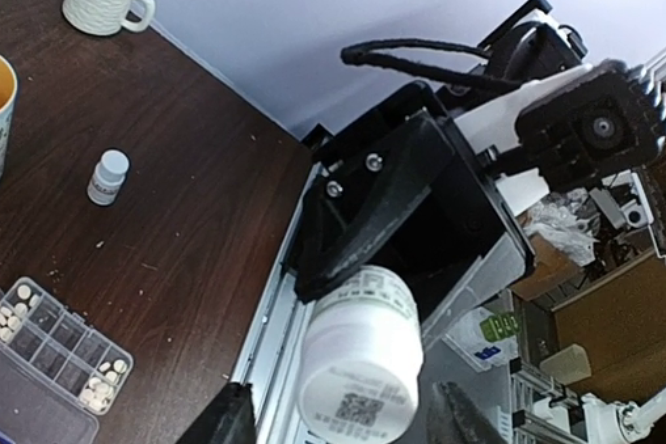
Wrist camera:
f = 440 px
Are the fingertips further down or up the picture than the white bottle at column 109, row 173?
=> In the picture, the fingertips appear further down.
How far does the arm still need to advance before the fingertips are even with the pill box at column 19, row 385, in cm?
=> Estimated 11cm.
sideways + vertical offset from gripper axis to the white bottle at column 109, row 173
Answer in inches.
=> Shift 9in to the left and 3in down.
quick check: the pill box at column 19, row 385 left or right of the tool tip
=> Left for the pill box at column 19, row 385.
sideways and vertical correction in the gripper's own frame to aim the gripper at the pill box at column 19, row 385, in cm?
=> Move the gripper 26cm to the left and 18cm down.
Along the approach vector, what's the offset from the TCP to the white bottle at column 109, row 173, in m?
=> Roughly 0.29m.
